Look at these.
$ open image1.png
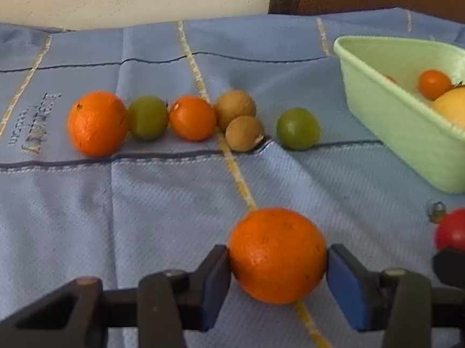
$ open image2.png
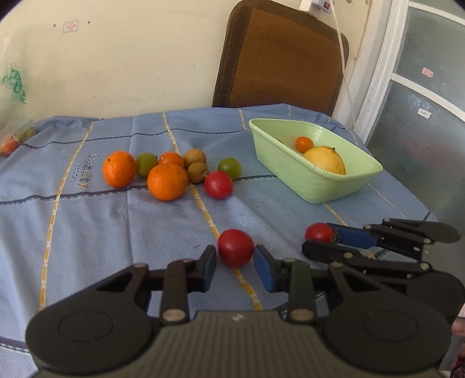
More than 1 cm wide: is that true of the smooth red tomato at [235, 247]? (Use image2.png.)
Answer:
Yes
